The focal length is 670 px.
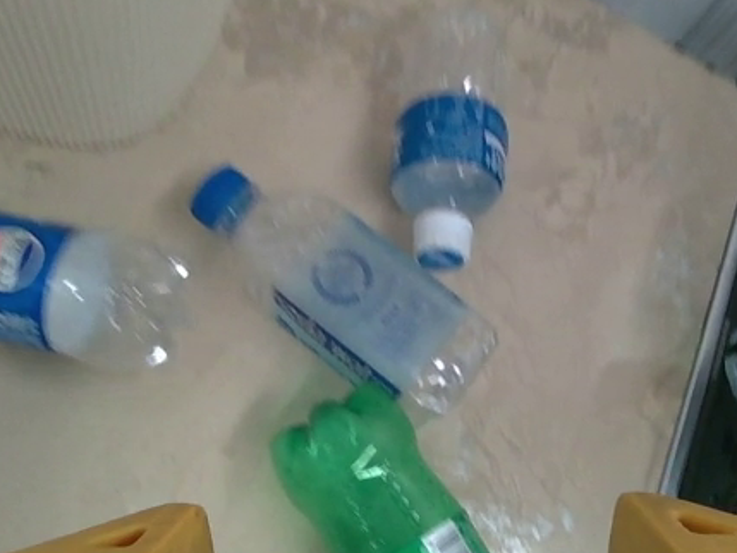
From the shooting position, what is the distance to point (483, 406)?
35.5cm

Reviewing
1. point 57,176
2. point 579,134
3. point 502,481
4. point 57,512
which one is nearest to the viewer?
point 57,512

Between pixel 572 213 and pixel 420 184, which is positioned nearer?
pixel 420 184

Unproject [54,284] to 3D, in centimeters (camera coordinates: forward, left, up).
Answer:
(27.5, 12.7, -0.3)

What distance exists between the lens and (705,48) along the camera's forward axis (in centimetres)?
58.2

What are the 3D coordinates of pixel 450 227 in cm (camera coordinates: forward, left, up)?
(34.6, -4.3, 2.5)

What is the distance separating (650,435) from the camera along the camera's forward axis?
0.368 meters

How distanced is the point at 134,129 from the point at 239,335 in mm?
131

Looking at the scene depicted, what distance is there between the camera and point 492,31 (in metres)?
0.409

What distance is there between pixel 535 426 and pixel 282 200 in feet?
0.586

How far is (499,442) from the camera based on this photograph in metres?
0.348

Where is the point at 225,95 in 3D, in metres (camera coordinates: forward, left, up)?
(0.409, 0.086, 0.109)

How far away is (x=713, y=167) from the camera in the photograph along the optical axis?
0.473 metres

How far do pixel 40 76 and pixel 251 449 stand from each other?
20.1cm

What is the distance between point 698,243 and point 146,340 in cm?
35.3

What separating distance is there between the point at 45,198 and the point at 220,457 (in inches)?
6.49

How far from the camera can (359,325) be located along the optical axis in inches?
11.99

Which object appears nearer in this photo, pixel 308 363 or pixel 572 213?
pixel 308 363

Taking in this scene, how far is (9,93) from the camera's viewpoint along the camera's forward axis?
33.4 cm

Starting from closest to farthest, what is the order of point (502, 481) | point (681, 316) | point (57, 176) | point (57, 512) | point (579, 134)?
1. point (57, 512)
2. point (502, 481)
3. point (57, 176)
4. point (681, 316)
5. point (579, 134)

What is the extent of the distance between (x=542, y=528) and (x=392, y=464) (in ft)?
0.350

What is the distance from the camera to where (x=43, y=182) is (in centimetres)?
35.9
